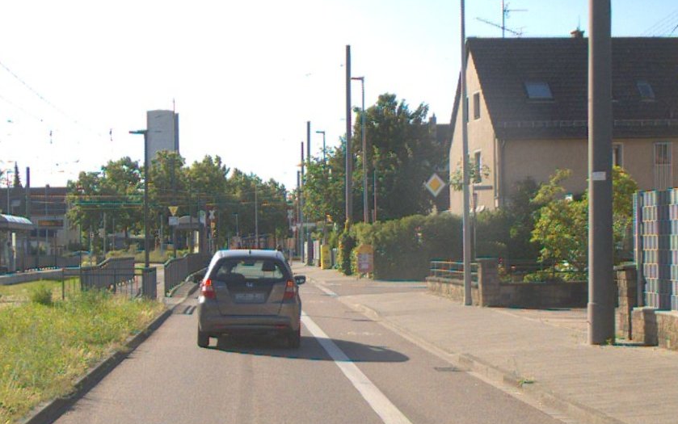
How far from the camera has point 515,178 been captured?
2272 inches

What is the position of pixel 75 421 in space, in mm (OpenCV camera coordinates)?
(-2372, 1795, 11592)

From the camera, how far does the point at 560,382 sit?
47.9 feet

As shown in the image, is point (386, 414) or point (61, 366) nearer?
point (386, 414)

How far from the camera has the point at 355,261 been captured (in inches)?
2475

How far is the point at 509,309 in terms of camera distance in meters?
28.8

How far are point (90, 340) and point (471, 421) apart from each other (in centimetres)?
880

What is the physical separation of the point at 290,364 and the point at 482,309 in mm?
12404

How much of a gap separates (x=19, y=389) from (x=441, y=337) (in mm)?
11322

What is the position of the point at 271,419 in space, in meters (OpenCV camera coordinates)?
(-0.62, 1.83, 12.02)

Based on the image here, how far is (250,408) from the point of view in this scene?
42.1 feet

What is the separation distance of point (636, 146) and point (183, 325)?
36.9m

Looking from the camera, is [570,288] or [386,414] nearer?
[386,414]

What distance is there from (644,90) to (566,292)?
32.6 m

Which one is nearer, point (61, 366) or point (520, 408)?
point (520, 408)

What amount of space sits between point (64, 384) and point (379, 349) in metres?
8.10

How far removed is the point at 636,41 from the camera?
63.0 metres

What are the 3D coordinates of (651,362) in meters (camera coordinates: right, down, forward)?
(3.78, 1.74, 15.97)

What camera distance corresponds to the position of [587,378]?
14742 mm

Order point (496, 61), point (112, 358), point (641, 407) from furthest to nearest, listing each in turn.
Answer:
point (496, 61), point (112, 358), point (641, 407)

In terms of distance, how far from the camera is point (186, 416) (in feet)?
39.5

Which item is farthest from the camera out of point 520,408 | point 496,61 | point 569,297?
point 496,61

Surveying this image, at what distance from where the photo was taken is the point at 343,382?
15531 mm
